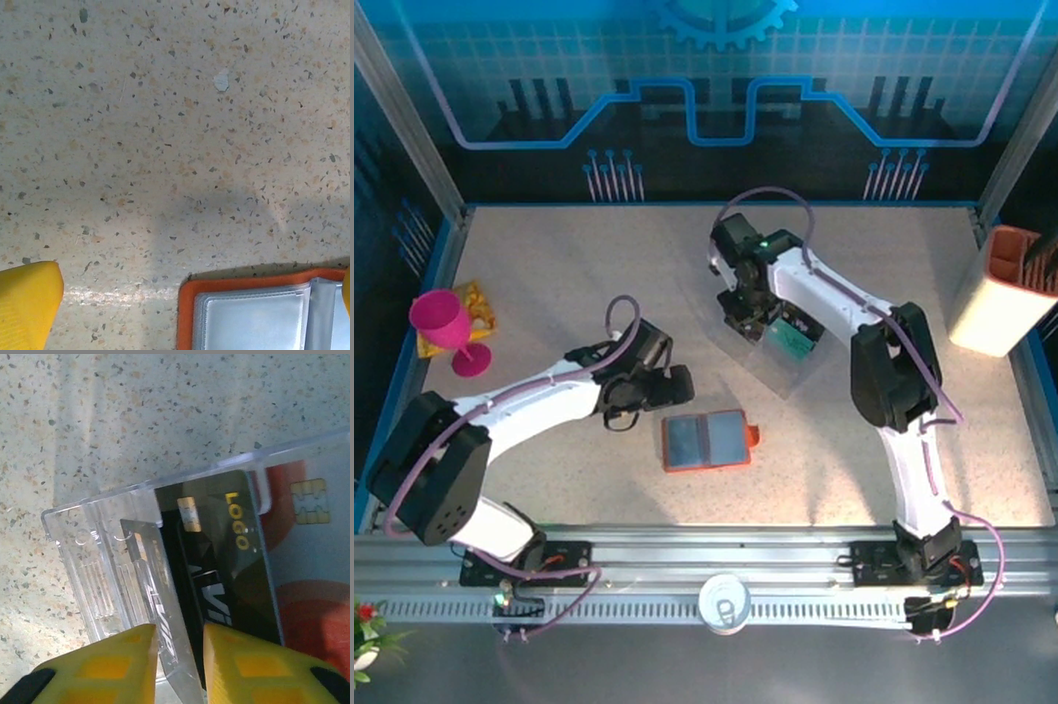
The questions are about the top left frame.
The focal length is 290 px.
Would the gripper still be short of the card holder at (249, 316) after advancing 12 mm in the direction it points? Yes.
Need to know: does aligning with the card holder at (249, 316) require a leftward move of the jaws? No.
